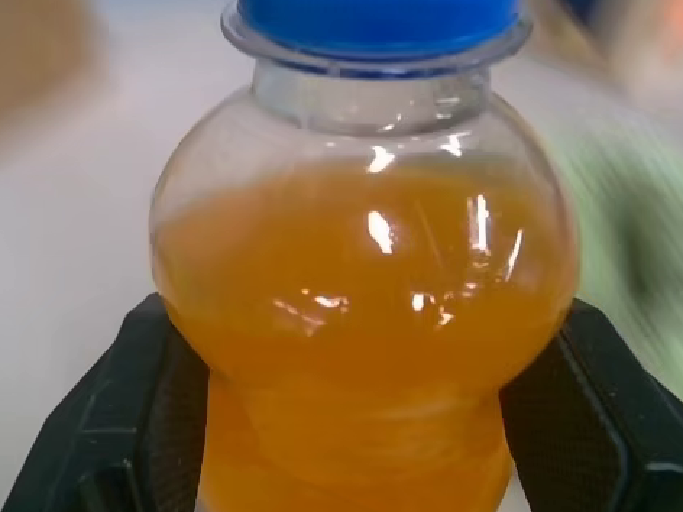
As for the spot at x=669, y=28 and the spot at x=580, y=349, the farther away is the spot at x=669, y=28.
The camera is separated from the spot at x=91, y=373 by 69 millimeters.
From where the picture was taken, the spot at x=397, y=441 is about 75 millimeters away.
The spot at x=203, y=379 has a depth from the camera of 76 millimeters.
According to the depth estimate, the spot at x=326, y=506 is 82 millimeters from the camera.
